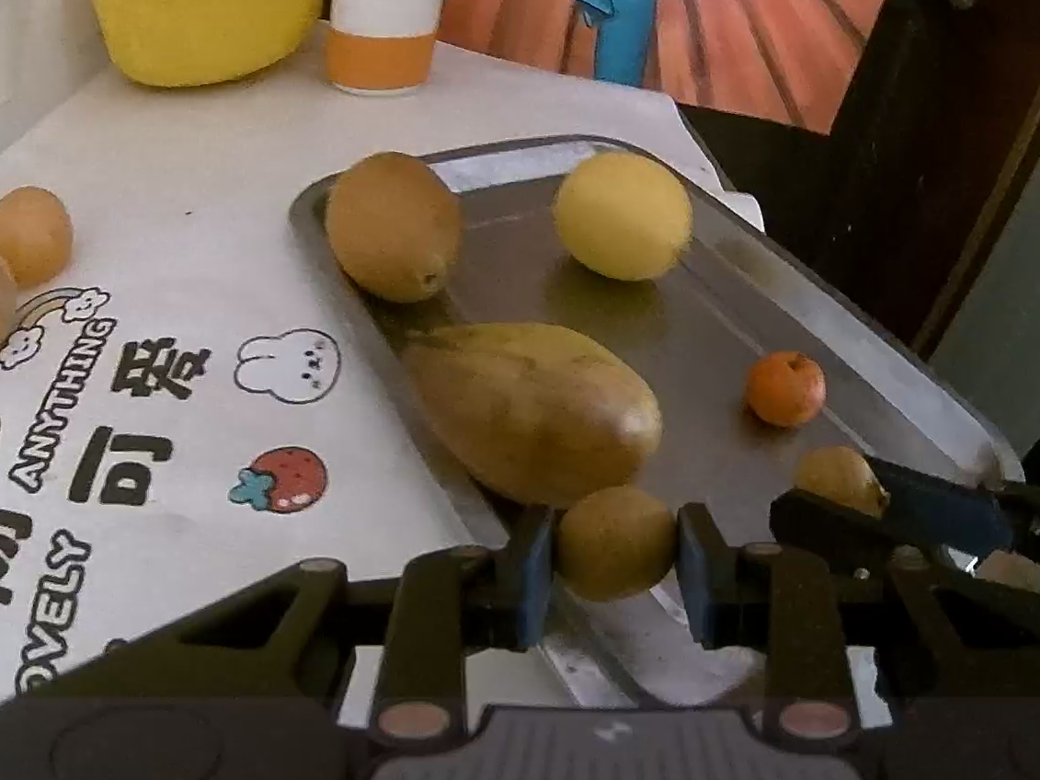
Is it the small orange or the small round yellow-brown fruit near (616, 529) that's farther from the camera? Use a full sentence.
Of the small orange and the small round yellow-brown fruit near (616, 529), the more distant from the viewpoint is the small orange.

The lemon is how far from the camera? Use a full sentence.
Along the camera's viewing axis, the lemon is 10.9 inches out.

Before I pick it up, is the lemon wider than 4 inches?
no

Can the hand, opened 0.5 inches, get around the small orange?
no

Out of the yellow bowl and the brown oval fruit near (394, 225), which one is the farther away? Use a full sentence.
Between the yellow bowl and the brown oval fruit near (394, 225), the object deeper in the scene is the yellow bowl.

